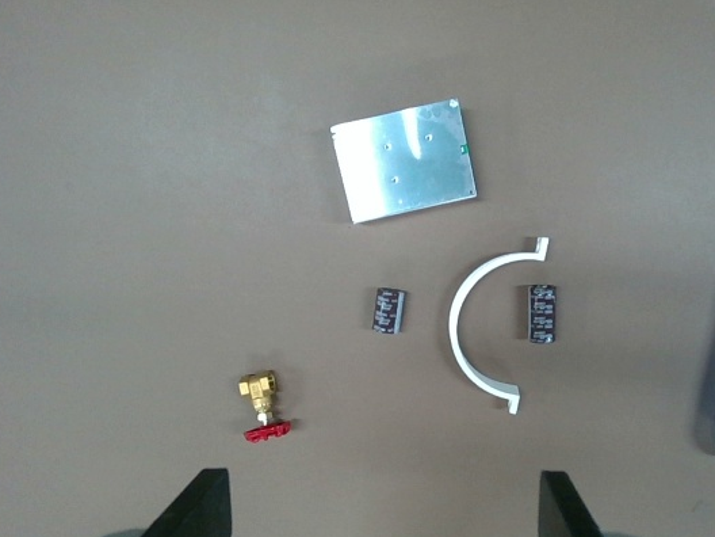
**Question:** So the gripper opens to 8.4 inches. Is the metal plate at (405, 159) too wide for it?
**Answer:** No.

**Question:** Compared to the white curved bracket at (508, 391), which way vertically is the metal plate at (405, 159) in the image, down or up?
**Answer:** up

